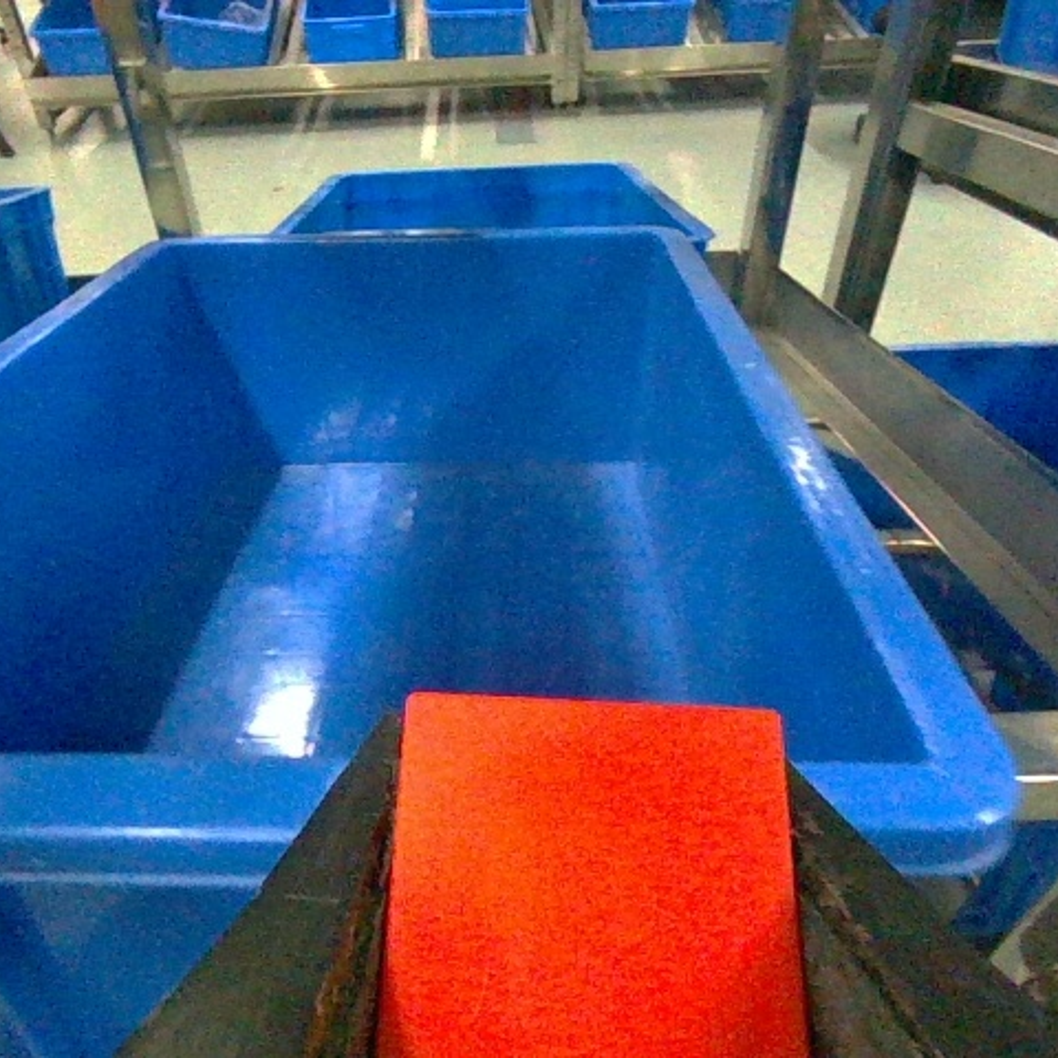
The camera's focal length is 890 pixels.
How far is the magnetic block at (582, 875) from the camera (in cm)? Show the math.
Physical size ~ 3.5 cm
Opposite edges: (389, 875), (794, 875)
Size in the image = 794 - 389 = 405 px
Distance from the camera = focal length * physical size / size in the image = 890 * 3.5 / 405 = 7.7 cm
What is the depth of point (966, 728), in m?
0.19
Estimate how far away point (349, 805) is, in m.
0.07
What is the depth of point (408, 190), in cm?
96.6
